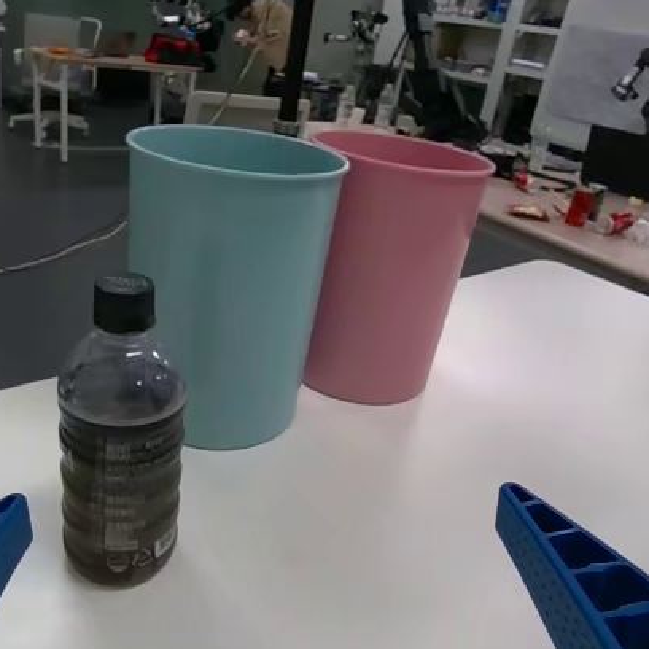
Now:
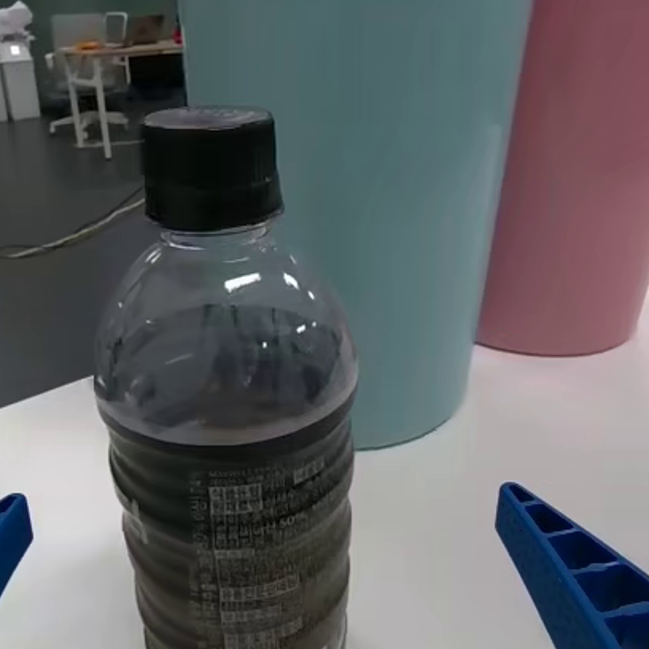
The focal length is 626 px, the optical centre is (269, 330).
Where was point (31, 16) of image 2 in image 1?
[4, 8]
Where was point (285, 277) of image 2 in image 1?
[153, 353]
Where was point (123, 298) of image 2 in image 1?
[76, 353]
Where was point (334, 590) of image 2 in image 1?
[165, 510]
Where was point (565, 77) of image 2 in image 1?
[370, 229]
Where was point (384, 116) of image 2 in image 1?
[237, 256]
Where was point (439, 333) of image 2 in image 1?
[269, 380]
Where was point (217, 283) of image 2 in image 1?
[121, 354]
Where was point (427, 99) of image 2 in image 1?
[262, 249]
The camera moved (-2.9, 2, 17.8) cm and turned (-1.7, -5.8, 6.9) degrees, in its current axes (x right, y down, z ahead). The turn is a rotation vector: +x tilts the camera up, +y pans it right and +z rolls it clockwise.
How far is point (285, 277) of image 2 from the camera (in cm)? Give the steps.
Same point in image 1: (153, 353)
Lens distortion: small
With the camera's turn undone = (153, 353) rotated by (1.7, 5.8, -6.9) degrees = (220, 344)
Parallax in y = 344 - 277 = 67 px
Pixels from centre = 344 - 330 = 14 px
Depth = (focal length * move down - pixels from centre * move ahead) / parallax = (626 * 2 - 14 * 17.8) / 67 = (1252 - 249.2) / 67 = 1002.8 / 67 = 15.0 cm
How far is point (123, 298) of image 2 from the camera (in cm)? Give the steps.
Same point in image 1: (76, 353)
Lens distortion: small
With the camera's turn undone = (76, 353) rotated by (1.7, 5.8, -6.9) degrees = (146, 353)
Parallax in y = 353 - 298 = 55 px
Pixels from centre = 353 - 330 = 23 px
Depth = (focal length * move down - pixels from centre * move ahead) / parallax = (626 * 2 - 23 * 17.8) / 55 = (1252 - 409.4) / 55 = 842.6 / 55 = 15.3 cm
